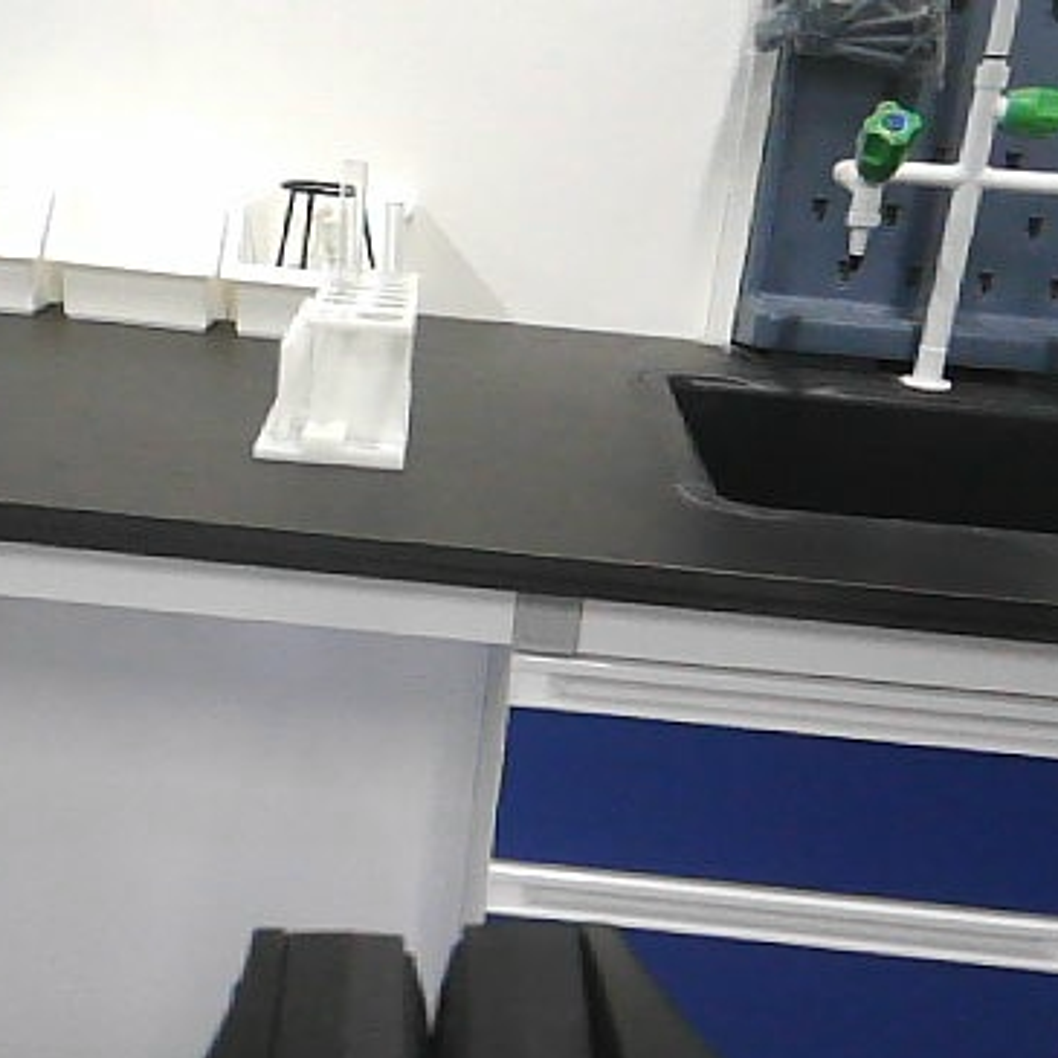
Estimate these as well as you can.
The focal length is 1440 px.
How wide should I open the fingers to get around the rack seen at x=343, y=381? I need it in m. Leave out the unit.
0.087
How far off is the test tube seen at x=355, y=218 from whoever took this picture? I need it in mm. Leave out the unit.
1368
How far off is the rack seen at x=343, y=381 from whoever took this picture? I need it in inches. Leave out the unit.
37.7
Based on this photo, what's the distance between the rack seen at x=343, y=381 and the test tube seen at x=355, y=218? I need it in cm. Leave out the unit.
47.2
